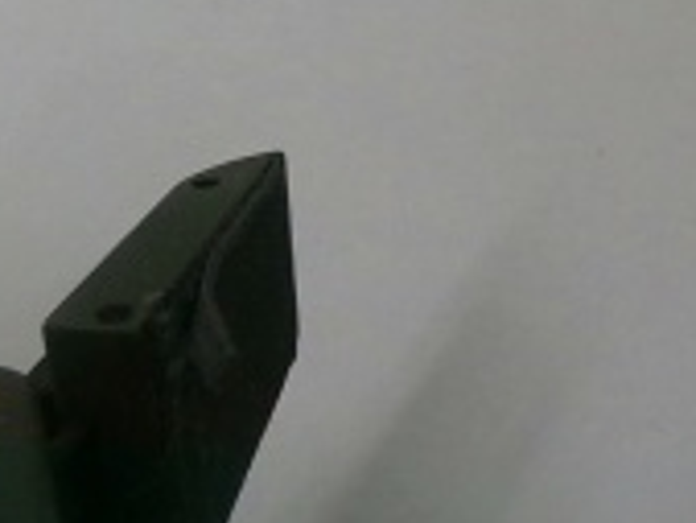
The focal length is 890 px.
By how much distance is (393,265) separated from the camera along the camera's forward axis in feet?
0.543

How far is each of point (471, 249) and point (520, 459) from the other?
4.1 cm

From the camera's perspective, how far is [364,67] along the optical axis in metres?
0.191

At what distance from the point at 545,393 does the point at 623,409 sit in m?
0.014

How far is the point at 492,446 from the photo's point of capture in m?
0.147

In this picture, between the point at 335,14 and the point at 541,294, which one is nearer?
the point at 541,294

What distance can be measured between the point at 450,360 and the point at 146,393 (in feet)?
0.295

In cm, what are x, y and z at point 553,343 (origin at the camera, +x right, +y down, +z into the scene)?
(3.7, 1.5, 15.8)

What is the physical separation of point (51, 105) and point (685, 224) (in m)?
0.127

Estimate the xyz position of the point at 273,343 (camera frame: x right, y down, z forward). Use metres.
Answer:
(-0.007, 0.009, 0.099)

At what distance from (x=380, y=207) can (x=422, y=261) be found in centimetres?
1.4

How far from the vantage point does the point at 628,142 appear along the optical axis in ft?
0.603

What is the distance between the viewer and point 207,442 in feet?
0.263

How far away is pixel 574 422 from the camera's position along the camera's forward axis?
0.150 m

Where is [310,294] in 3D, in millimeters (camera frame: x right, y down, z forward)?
(-6, 6, 161)

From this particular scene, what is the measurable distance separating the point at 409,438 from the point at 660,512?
0.043m

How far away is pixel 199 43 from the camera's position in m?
0.193

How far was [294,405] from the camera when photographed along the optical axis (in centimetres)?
15.0

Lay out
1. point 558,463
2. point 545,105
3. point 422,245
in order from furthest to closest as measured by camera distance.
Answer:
point 545,105
point 422,245
point 558,463

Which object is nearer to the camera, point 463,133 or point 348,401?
point 348,401

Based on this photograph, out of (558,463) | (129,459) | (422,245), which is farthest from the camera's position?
(422,245)

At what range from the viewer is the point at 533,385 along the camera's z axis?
0.503 feet

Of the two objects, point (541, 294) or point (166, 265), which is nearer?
point (166, 265)
